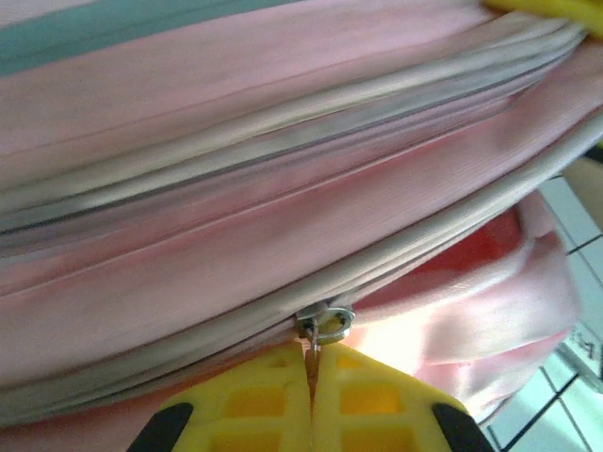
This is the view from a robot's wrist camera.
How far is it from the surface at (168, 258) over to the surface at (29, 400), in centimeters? ~3.8 centimeters
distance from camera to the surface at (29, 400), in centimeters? ~7.2 centimeters
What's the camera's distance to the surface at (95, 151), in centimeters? ~7.1 centimeters
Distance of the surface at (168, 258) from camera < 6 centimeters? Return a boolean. false
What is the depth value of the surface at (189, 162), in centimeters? ~7.6 centimeters
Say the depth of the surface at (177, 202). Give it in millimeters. ~78 millimeters
